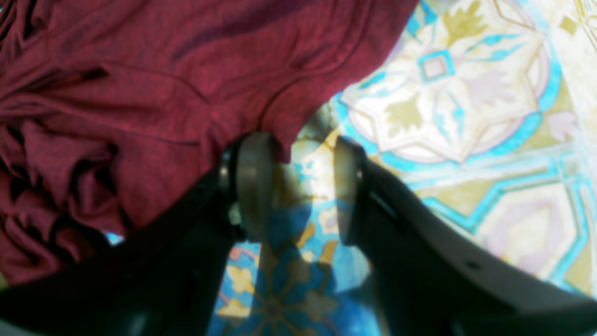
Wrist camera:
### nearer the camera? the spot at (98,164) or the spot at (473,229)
spot at (473,229)

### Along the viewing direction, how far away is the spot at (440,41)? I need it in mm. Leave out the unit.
102

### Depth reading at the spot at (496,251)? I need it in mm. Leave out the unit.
92

